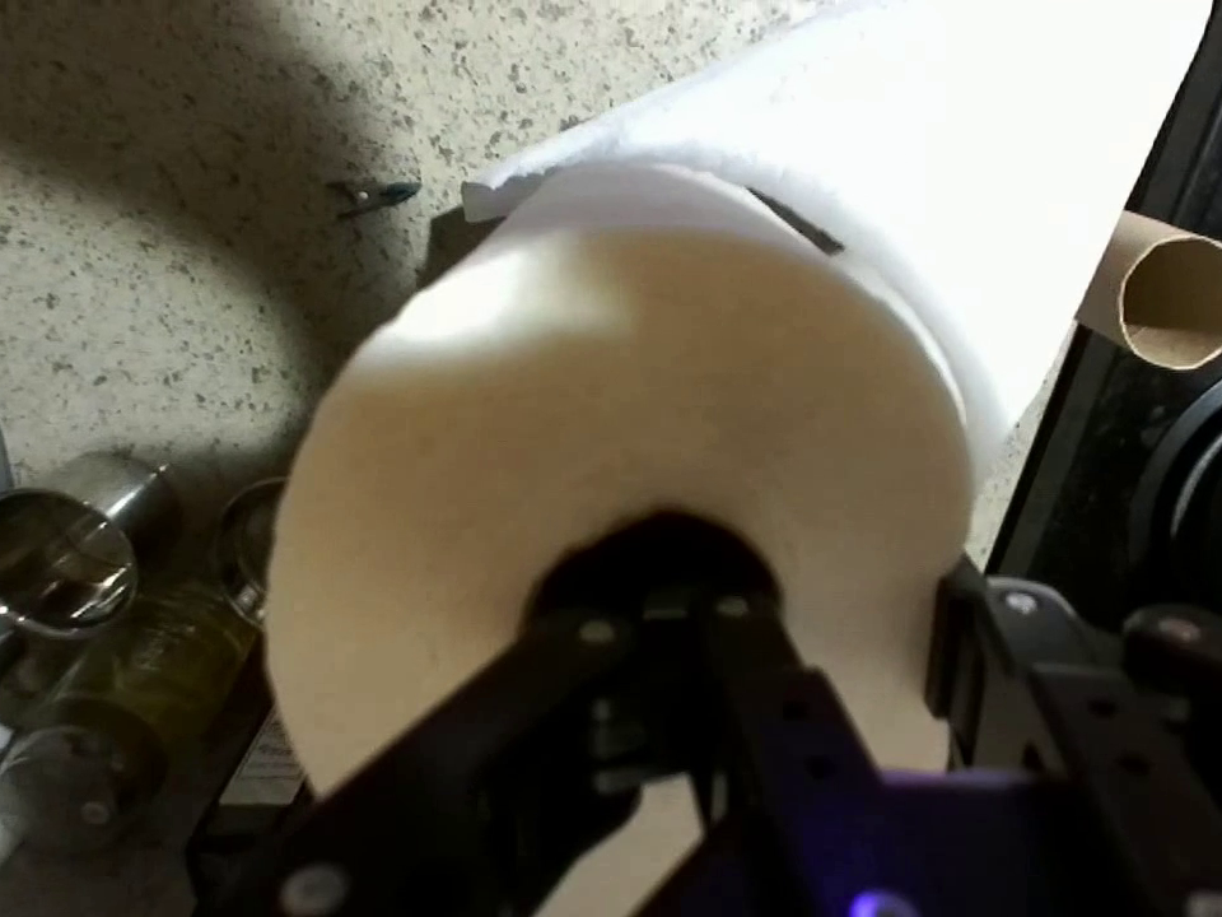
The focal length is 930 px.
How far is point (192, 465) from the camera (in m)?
0.629
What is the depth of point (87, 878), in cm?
52.2
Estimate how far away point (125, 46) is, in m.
0.530
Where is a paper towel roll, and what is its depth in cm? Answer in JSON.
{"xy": [643, 364], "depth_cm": 12.6}
